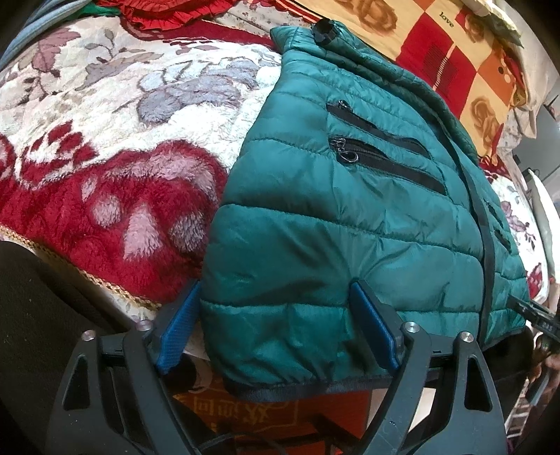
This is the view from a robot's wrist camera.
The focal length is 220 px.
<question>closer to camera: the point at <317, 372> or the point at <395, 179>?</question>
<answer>the point at <317, 372></answer>
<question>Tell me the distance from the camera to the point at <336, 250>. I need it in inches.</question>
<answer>4 inches</answer>
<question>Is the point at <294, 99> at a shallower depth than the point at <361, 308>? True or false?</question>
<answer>false</answer>
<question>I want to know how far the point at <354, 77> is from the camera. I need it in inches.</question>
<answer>8 inches</answer>
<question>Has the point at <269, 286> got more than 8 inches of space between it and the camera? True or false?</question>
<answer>false</answer>
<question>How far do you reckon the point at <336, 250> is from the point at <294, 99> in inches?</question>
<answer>4 inches</answer>
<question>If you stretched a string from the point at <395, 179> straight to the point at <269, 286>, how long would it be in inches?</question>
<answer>4 inches</answer>
